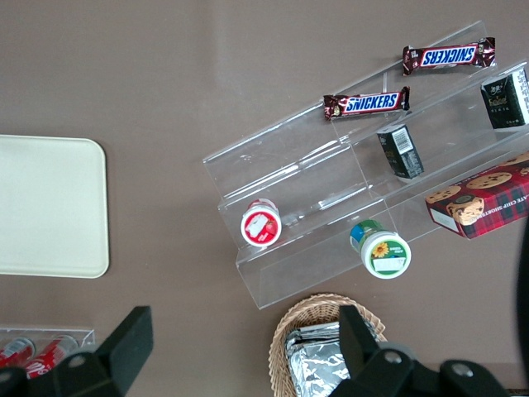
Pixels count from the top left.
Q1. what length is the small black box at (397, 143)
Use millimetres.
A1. 79

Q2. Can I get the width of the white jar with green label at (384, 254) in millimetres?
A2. 49

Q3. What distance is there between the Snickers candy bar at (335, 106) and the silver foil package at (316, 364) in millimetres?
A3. 403

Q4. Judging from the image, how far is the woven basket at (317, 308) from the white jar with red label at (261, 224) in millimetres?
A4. 270

